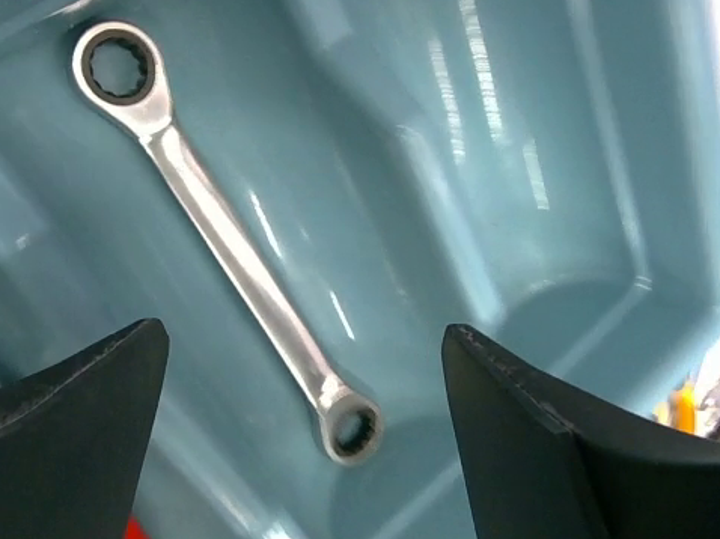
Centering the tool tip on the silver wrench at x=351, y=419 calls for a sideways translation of 18 millimeters to the right.
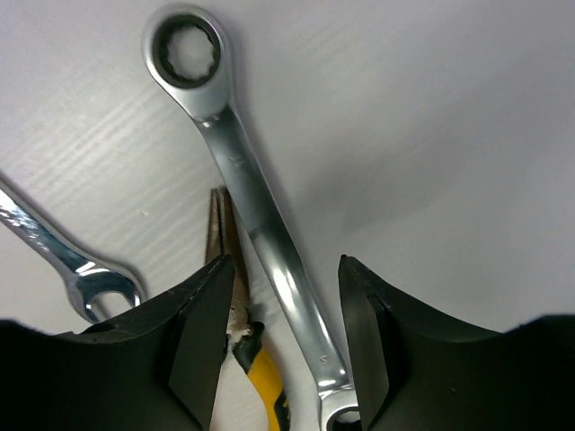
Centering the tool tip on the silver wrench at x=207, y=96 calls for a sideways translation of 30 millimeters to the left.
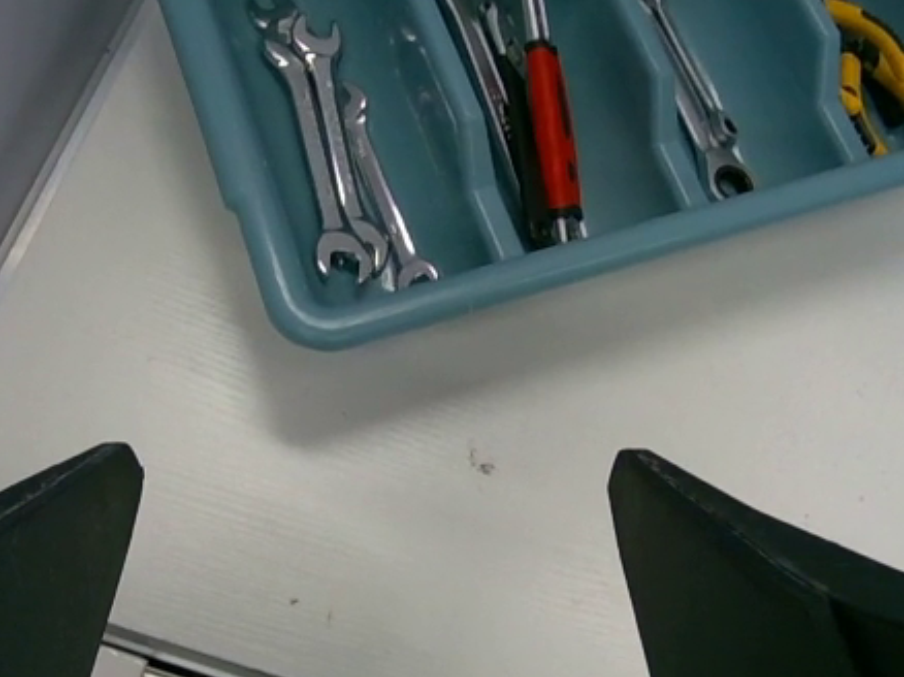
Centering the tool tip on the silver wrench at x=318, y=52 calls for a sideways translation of 49 millimeters to the left.
